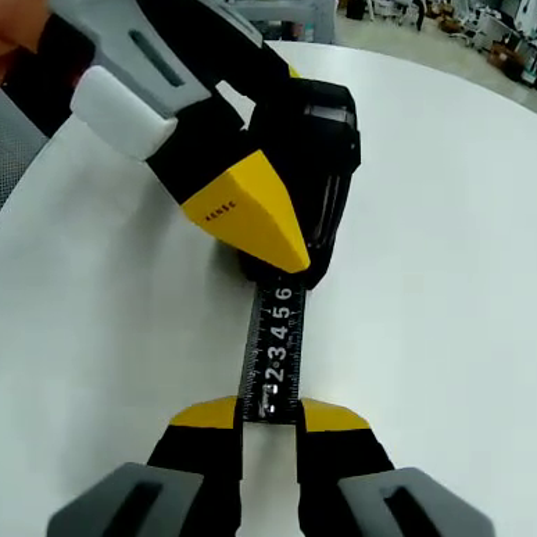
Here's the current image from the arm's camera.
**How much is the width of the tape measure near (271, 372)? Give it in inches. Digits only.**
0.9

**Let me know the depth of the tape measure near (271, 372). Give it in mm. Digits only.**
118

